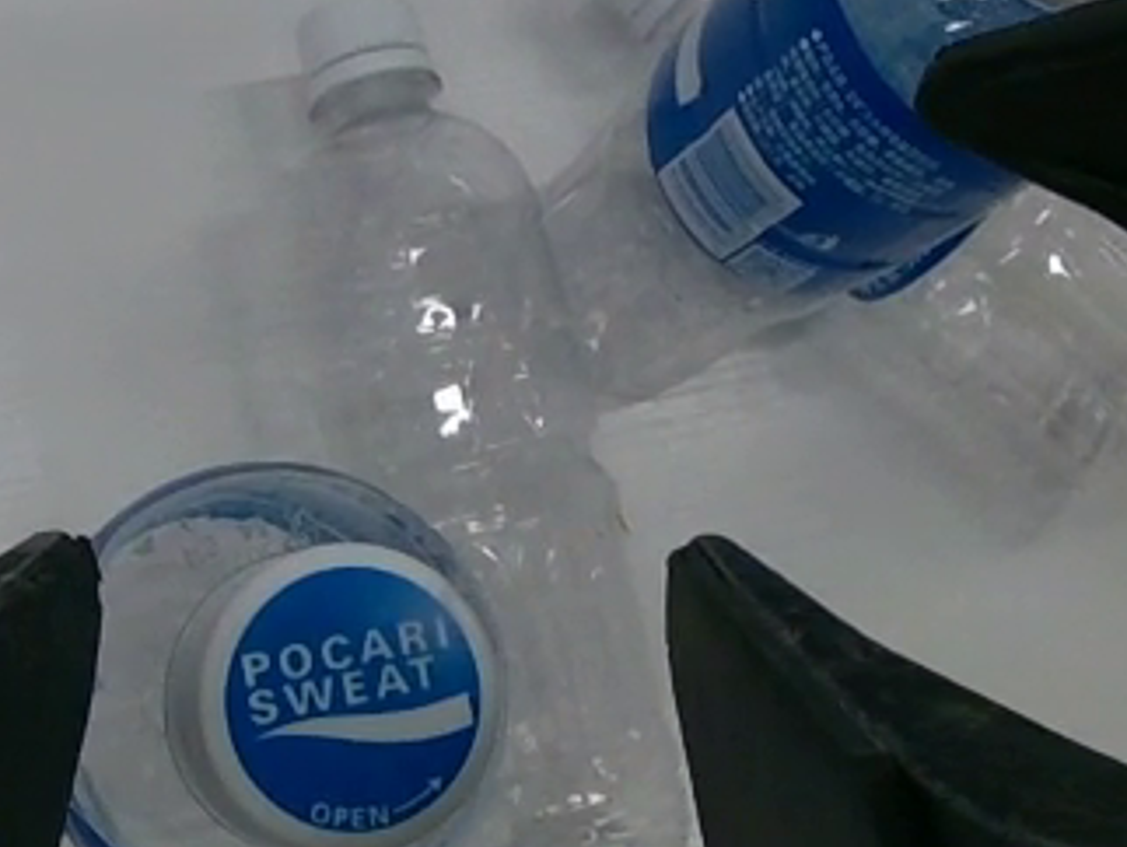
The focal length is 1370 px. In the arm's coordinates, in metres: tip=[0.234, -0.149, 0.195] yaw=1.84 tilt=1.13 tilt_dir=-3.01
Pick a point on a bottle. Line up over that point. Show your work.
Bottle: at (803, 180)
Spot straight below the gripper: (383, 557)
Gap right in the image ~ 0.087 m
Gap up in the image ~ 0.074 m
Image right, in the arm's axes = (cos(yaw), sin(yaw)) = (cos(1.84), sin(1.84)) = (-0.266, 0.964)
Image up, in the arm's axes = (-sin(yaw), cos(yaw)) = (-0.964, -0.266)
Move = gap right * image right + gap up * image up = 0.087 * (-0.266, 0.964) + 0.074 * (-0.964, -0.266) = (-0.094, 0.064) m
Target = tip + move = (0.234, -0.149) + (-0.094, 0.064) = (0.140, -0.085) m
Distance to move = sqrt((-0.094)**2 + 0.064**2) = 0.114 m
Already lined up (within 0.02 m)? 0.114 >= 0.02, so no
